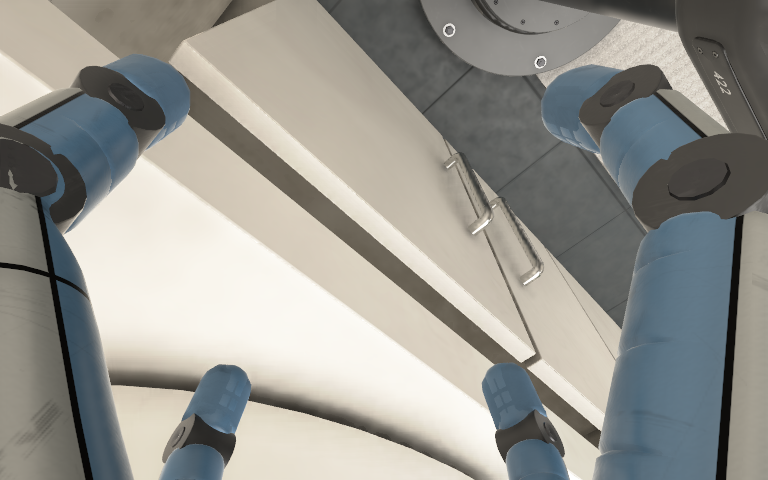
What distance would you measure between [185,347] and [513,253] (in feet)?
1.898

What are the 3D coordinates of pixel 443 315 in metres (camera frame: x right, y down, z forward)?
(0.181, 0.229, 1.348)

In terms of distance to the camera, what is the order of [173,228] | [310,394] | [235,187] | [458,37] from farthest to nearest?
[458,37] > [310,394] > [235,187] > [173,228]

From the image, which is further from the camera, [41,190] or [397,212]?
[397,212]

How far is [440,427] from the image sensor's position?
1.128 ft

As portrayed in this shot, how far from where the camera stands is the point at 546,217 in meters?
1.234

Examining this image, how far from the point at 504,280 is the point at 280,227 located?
36.8 cm

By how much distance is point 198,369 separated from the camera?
30.1 cm

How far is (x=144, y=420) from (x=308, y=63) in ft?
1.298

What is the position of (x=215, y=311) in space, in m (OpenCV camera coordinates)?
(-0.104, 0.044, 0.274)

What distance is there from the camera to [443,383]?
31.7 centimetres

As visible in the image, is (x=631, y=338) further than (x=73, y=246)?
No

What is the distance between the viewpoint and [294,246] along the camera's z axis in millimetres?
274

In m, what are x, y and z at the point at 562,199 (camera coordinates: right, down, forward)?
(0.485, -0.110, 1.206)

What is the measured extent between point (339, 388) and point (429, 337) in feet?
0.252

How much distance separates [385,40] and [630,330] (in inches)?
40.49

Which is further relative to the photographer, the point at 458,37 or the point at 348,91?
the point at 458,37

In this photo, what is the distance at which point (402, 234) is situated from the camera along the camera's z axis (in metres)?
0.379

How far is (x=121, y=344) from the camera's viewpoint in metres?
0.286

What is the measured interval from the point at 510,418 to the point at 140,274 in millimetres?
217

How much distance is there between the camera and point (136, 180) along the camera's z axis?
226 millimetres

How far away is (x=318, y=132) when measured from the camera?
38.0 centimetres

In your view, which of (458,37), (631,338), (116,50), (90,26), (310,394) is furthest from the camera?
(458,37)
